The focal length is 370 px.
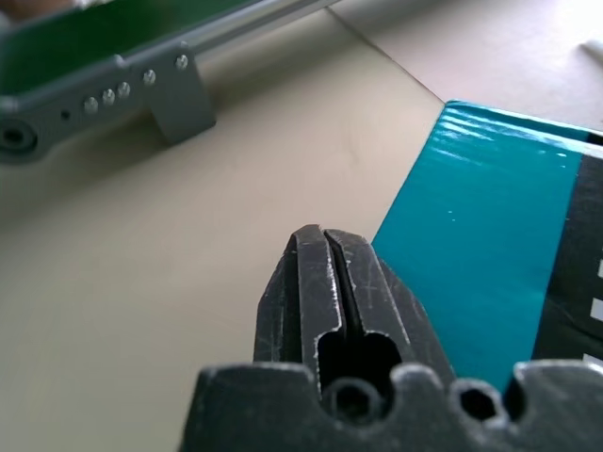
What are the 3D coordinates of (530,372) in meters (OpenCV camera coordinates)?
(0.034, 0.022, 0.054)

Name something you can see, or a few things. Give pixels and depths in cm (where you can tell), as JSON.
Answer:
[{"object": "beige table", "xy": [141, 244]}, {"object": "blue box", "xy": [480, 254], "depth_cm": 10.7}, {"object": "green conveyor", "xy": [104, 47]}]

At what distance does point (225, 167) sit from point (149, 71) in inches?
2.70

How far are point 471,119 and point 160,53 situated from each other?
0.169 m

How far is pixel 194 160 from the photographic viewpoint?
233 mm

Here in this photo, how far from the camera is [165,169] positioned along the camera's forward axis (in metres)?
0.231

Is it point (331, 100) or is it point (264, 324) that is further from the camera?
point (331, 100)

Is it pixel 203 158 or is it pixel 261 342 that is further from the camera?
pixel 203 158

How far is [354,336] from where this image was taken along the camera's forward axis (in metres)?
0.061

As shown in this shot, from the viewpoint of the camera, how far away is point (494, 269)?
104 mm

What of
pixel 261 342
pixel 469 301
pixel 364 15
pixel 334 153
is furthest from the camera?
pixel 364 15

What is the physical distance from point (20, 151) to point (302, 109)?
0.167 meters

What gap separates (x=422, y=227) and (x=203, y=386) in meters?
0.080

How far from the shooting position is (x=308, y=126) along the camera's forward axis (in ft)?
0.788

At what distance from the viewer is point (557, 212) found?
0.111m

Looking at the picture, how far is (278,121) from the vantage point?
9.65 inches

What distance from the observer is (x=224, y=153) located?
234mm

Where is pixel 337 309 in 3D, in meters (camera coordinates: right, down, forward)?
(0.007, 0.014, 0.063)
